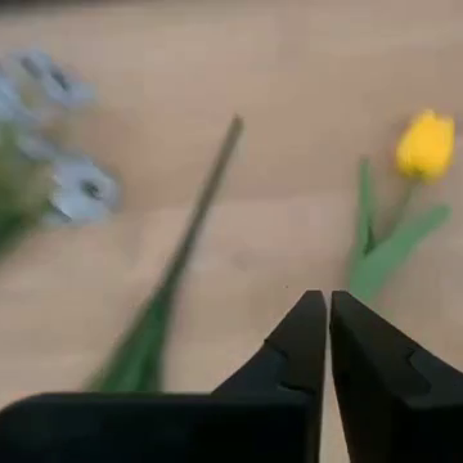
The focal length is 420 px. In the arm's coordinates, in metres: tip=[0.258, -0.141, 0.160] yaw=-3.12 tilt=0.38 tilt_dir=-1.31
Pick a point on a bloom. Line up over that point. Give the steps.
Bloom: pixel (426, 142)
Going straight down, the gripper lands at: (330, 264)
Offset right in the image ≈ 0.061 m
Offset up in the image ≈ 0.079 m
Image right, in the arm's axes = (cos(yaw), sin(yaw)) = (cos(-3.12), sin(-3.12)) = (-1.000, -0.022)
Image up, in the arm's axes = (-sin(yaw), cos(yaw)) = (0.022, -1.000)
Move = offset right × image right + offset up × image up = 0.061 × (-1.000, -0.022) + 0.079 × (0.022, -1.000) = (-0.059, -0.080) m
Target = tip + move = (0.258, -0.141) + (-0.059, -0.080) = (0.199, -0.221) m
Length of the move = √((-0.059)² + (-0.080)²) = 0.099 m
Lined up to begin with (within 0.02 m)? 0.099 ≥ 0.02, so no
